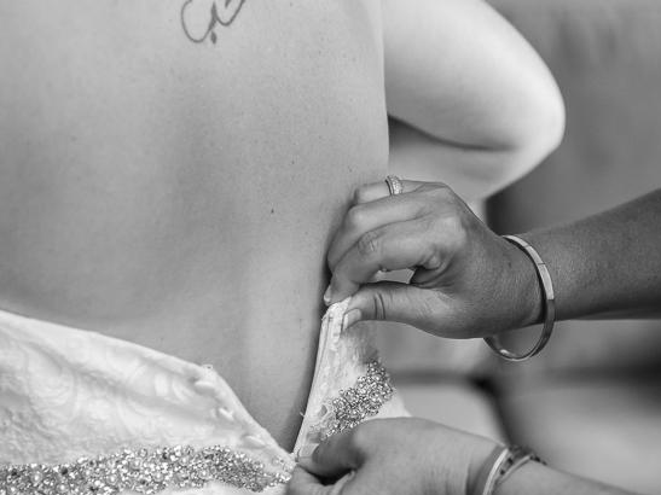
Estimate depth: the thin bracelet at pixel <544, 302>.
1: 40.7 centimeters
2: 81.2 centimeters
2
